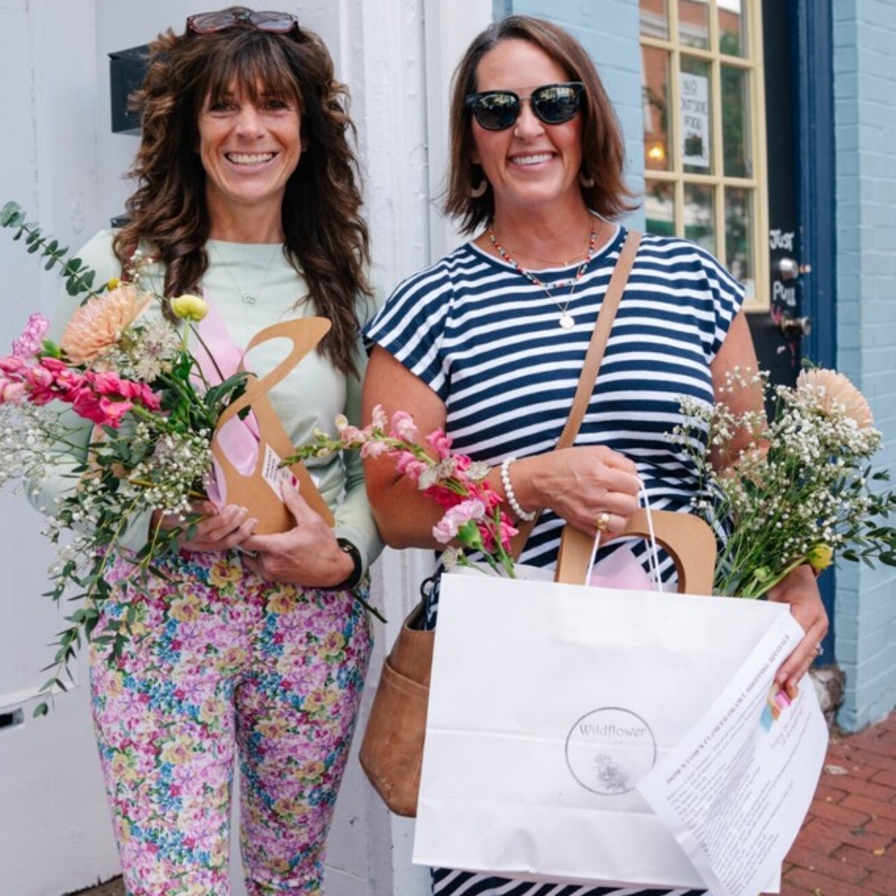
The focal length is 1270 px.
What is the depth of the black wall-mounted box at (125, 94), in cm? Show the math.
Opposite edges: (129, 48), (133, 133)
Physical size ≈ 20.0 cm
Apparent size = √((133 − 129)² + (133 − 48)²) = 85 px
Distance = focal length × physical size ÷ apparent size = 1270 × 20.0 ÷ 85 = 298.8 cm
